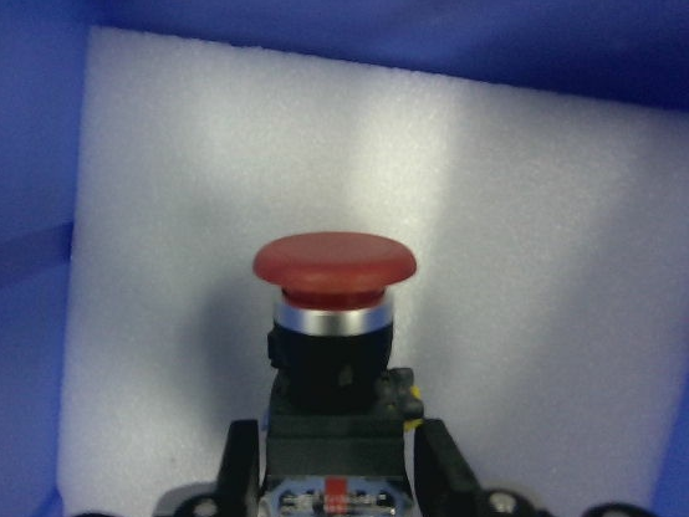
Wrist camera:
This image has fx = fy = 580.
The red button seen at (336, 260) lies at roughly 13.1 centimetres from the camera.
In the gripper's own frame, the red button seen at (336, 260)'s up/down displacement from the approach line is 5.7 centimetres up.
